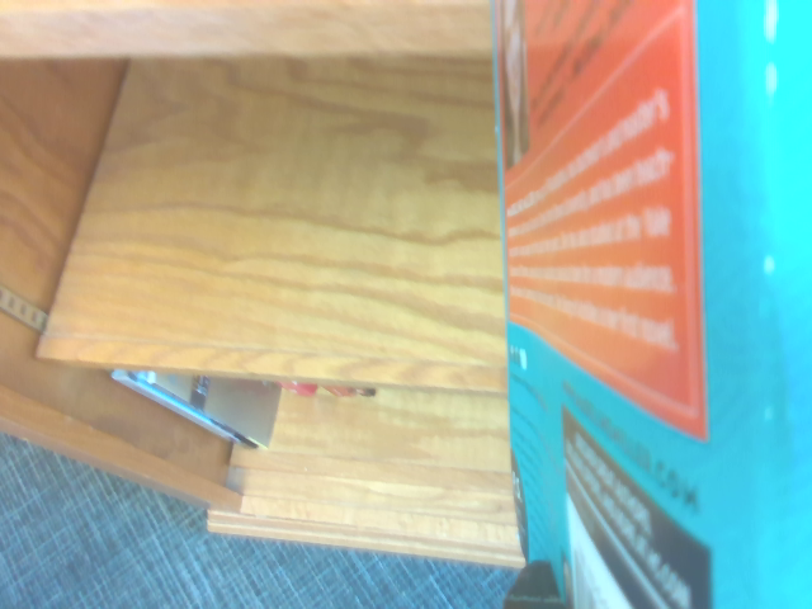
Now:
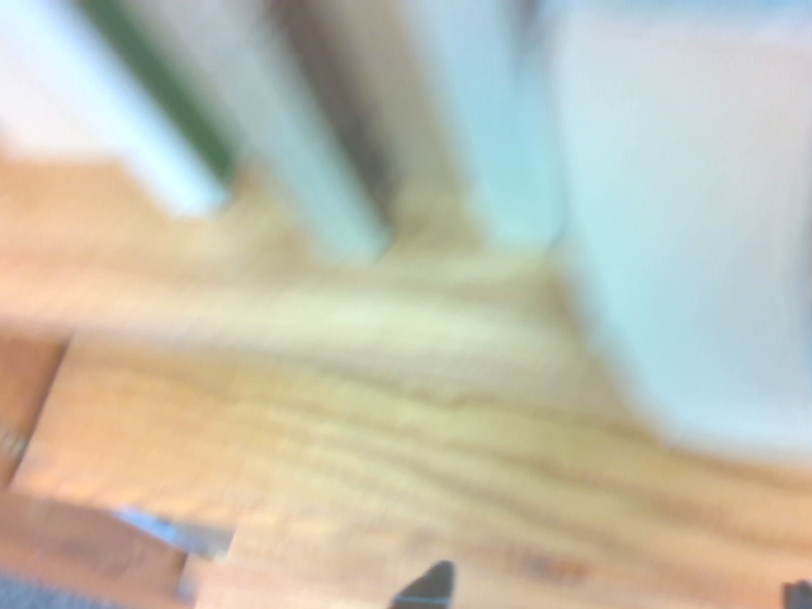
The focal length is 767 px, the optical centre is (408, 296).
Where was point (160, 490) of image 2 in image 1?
[173, 344]
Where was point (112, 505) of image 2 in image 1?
[130, 362]
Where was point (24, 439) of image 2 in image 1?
[45, 312]
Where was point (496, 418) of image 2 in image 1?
[488, 249]
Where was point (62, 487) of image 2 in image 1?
[83, 350]
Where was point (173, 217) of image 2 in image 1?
out of view
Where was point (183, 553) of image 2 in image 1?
[228, 443]
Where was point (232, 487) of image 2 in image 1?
[239, 336]
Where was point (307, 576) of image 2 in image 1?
[346, 457]
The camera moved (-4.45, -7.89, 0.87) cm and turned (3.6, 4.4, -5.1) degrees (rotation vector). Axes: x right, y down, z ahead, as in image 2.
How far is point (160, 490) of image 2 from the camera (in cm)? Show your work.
Match in image 1: (173, 344)
Lens distortion: small
With the camera's turn undone = (173, 344) rotated by (-3.6, -4.4, 5.1) degrees = (100, 370)
Parallax in y = 370 - 490 = -120 px
Pixels from centre = 370 - 296 = 74 px
Depth = (focal length × move down - pixels from centre × move ahead) / parallax = (767 × (-7.89) - 74 × 0.87) / (-120) = (-6051.63 - 64.38) / (-120) = -6116.01 / (-120) = 51.0 cm
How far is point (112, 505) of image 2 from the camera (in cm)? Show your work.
Match in image 1: (130, 362)
Lens distortion: small
With the camera's turn undone = (130, 362) rotated by (-3.6, -4.4, 5.1) degrees = (52, 385)
Parallax in y = 385 - 505 = -120 px
Pixels from centre = 385 - 296 = 89 px
Depth = (focal length × move down - pixels from centre × move ahead) / parallax = (767 × (-7.89) - 89 × 0.87) / (-120) = (-6051.63 - 77.43) / (-120) = -6129.06 / (-120) = 51.1 cm
